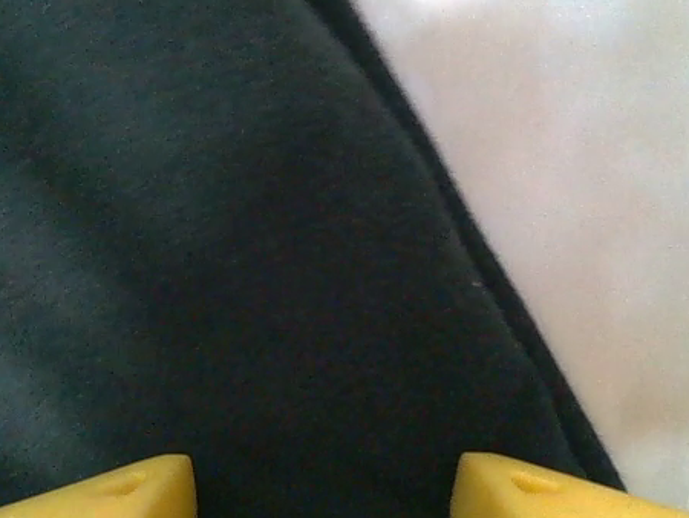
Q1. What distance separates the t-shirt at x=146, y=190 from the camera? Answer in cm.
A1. 9

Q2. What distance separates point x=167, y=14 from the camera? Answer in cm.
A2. 8

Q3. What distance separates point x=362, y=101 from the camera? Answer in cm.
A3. 8

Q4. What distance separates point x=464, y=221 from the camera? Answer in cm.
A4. 9

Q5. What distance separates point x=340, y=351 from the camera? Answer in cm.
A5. 9

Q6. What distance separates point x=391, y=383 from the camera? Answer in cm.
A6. 9

